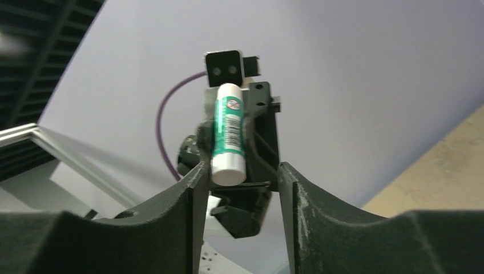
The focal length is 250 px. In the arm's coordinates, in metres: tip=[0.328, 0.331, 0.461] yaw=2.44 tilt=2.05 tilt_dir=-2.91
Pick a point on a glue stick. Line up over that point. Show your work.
Glue stick: pixel (228, 134)
Going straight down, the gripper lands at: (243, 184)
Gap right in the picture ~ 0.017 m, ignoring height (the point only appears left of the landing spot because of the viewpoint)
Gap up in the picture ~ 0.002 m
Picture right, in the arm's axes = (cos(yaw), sin(yaw)) = (cos(2.44), sin(2.44)) = (-0.764, 0.645)
Picture up, in the arm's axes = (-sin(yaw), cos(yaw)) = (-0.645, -0.764)
Move = gap right * picture right + gap up * picture up = 0.017 * (-0.764, 0.645) + 0.002 * (-0.645, -0.764) = (-0.014, 0.009) m
New position = tip + move = (0.328, 0.331) + (-0.014, 0.009) = (0.314, 0.340) m
Distance to move = sqrt((-0.014)**2 + 0.009**2) = 0.017 m
Lined up already (within 0.02 m)? 0.017 < 0.02, so yes
